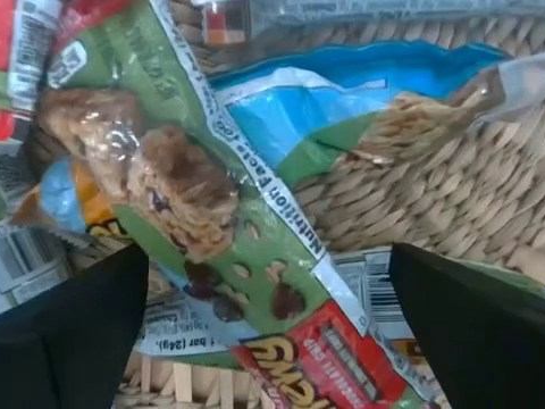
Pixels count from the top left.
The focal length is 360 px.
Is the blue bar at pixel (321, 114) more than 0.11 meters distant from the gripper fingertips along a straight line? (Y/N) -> N
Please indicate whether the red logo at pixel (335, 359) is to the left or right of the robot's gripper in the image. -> Right
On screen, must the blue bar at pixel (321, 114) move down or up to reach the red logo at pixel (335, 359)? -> Down
